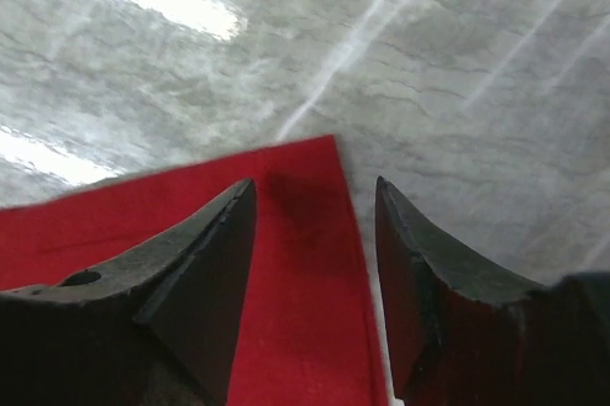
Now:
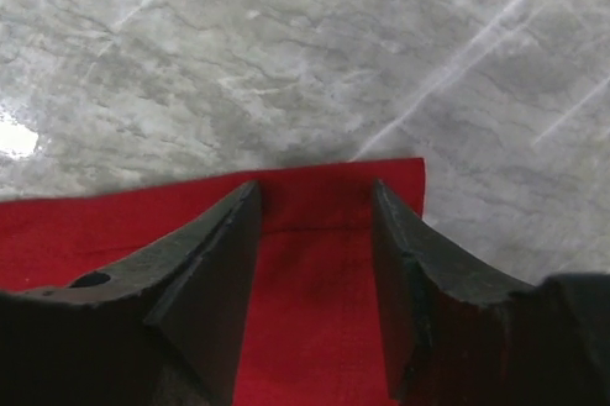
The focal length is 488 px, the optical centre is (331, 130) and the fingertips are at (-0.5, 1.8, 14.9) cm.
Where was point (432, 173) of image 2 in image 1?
[356, 151]
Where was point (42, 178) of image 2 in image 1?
[16, 189]
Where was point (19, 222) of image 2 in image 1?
[0, 229]
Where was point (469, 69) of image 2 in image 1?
[372, 42]
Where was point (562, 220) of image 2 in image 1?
[521, 188]
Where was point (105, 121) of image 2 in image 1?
[55, 135]
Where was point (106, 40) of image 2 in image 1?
[46, 67]
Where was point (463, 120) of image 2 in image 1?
[377, 93]
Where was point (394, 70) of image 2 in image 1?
[294, 55]
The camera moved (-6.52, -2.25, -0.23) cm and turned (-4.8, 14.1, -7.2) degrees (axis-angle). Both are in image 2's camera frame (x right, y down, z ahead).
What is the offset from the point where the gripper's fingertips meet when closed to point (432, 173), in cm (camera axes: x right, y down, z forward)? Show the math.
In image 1: (356, 151)
Lens distortion: small
Corrected for the turn = (356, 151) rotated by (4.8, -14.1, 7.2) degrees = (235, 105)
Disparity in x = 235 - 432 = -197 px
Pixels from centre = 235 - 331 = -96 px
Depth = (focal length × move right - pixels from centre × move ahead) / disparity = (488 × (-6.52) - (-96) × (-0.23)) / (-197) = (-3181.76 - 22.08) / (-197) = -3203.84 / (-197) = 16.3 cm
Right of the camera = (x - centre x) × depth / focal length = (432 - 331) × 16.3 / 488 = 3.4 cm
Down from the camera = (y - centre y) × depth / focal length = (173 - 130) × 16.3 / 488 = 1.4 cm
Offset = (right, down, depth) - fingertips = (3.4, 1.4, 16.3) - (-0.5, 1.8, 14.9) = (3.9, -0.4, 1.4) cm
Between the fingers? maybe
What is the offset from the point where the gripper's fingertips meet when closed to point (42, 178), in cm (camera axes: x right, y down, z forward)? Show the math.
In image 1: (16, 189)
Lens distortion: small
Corrected for the turn = (16, 189) rotated by (4.8, -14.1, 7.2) degrees = (-193, 99)
Disparity in x = -193 - 42 = -235 px
Pixels from centre = -193 - 331 = -524 px
Depth = (focal length × move right - pixels from centre × move ahead) / disparity = (488 × (-6.52) - (-524) × (-0.23)) / (-235) = (-3181.76 - 120.52) / (-235) = -3302.28 / (-235) = 14.1 cm
Right of the camera = (x - centre x) × depth / focal length = (42 - 331) × 14.1 / 488 = -8.4 cm
Down from the camera = (y - centre y) × depth / focal length = (178 - 130) × 14.1 / 488 = 1.4 cm
Offset = (right, down, depth) - fingertips = (-8.4, 1.4, 14.1) - (-0.5, 1.8, 14.9) = (-7.9, -0.4, -0.8) cm
Between the fingers? no
